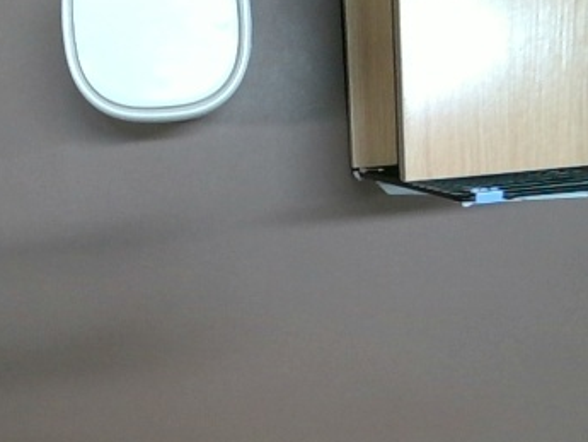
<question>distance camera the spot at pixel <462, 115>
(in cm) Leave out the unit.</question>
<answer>47.3</answer>
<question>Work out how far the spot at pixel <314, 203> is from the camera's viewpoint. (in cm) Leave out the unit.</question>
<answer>63.1</answer>
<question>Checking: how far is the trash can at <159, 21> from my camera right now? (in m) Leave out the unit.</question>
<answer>0.457</answer>
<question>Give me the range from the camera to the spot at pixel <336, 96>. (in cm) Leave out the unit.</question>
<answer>62.3</answer>
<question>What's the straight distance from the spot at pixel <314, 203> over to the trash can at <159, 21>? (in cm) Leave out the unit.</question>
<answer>24.1</answer>
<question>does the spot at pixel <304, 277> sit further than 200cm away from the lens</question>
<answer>no</answer>
